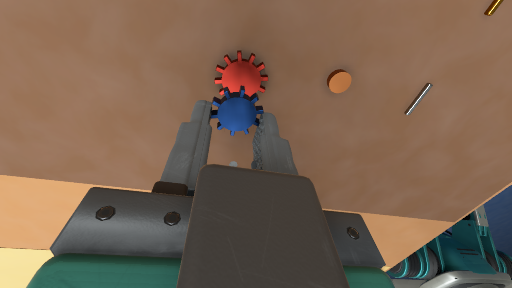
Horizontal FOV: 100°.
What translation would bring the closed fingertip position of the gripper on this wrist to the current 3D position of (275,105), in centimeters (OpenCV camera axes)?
(3.5, -2.3, 5.8)

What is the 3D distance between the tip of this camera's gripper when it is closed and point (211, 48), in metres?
0.069

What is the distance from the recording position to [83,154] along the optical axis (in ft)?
0.777

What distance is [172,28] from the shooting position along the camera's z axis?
0.548ft

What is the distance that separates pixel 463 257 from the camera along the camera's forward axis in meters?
0.559

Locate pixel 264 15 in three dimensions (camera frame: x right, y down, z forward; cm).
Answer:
(0.6, -9.8, 16.5)

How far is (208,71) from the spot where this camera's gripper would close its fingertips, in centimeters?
6.3

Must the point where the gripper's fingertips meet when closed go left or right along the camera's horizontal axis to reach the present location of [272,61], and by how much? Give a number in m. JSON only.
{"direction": "right", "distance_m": 0.030}

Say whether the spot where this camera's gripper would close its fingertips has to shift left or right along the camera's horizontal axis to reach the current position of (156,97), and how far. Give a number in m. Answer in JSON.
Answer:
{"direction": "left", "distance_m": 0.076}

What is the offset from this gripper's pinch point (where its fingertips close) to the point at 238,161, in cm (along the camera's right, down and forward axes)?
(-0.5, 3.6, 10.1)

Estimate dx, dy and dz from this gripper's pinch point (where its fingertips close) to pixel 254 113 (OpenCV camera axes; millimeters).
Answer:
(15, -5, -13)

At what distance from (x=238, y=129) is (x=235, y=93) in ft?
0.081

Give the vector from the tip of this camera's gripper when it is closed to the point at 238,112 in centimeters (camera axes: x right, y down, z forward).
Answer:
(0.5, -0.6, -1.5)

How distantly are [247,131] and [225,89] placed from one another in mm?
33

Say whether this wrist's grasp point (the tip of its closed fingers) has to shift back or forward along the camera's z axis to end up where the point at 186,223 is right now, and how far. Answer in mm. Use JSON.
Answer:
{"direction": "back", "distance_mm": 92}

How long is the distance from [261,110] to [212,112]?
3.3 cm

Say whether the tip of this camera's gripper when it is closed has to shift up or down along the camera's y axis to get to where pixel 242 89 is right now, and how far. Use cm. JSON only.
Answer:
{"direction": "up", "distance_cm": 1.9}

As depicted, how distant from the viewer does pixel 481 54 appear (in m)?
0.195

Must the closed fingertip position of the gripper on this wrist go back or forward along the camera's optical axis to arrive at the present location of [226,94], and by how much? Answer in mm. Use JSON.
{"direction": "back", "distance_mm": 23}

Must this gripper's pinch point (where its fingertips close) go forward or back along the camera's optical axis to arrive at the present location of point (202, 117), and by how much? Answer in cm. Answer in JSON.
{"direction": "back", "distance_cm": 3.0}
